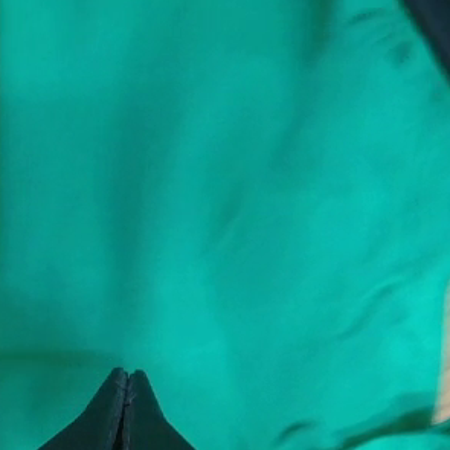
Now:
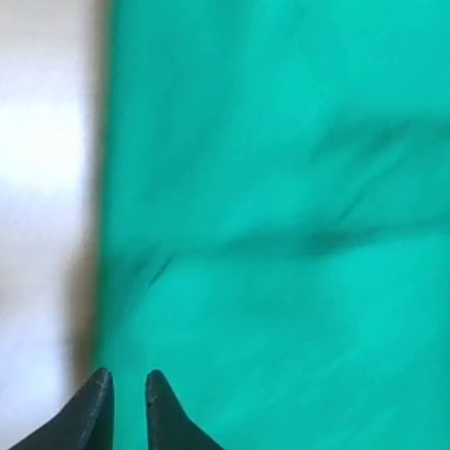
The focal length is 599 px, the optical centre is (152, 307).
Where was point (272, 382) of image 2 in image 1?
out of view
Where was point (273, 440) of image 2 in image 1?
out of view
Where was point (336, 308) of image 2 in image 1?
out of view
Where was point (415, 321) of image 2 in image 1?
out of view
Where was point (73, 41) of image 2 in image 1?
out of view
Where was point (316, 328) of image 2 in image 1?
out of view
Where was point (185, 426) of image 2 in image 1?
on the gripper
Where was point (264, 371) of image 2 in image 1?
out of view
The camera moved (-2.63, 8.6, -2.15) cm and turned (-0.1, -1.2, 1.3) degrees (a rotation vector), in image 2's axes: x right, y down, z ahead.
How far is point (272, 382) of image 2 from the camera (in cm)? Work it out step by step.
Match in image 1: out of view, so can't triangulate
Estimated depth ≈ 23.3 cm
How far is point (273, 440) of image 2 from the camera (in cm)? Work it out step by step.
Match in image 1: out of view, so can't triangulate
Estimated depth ≈ 23.8 cm
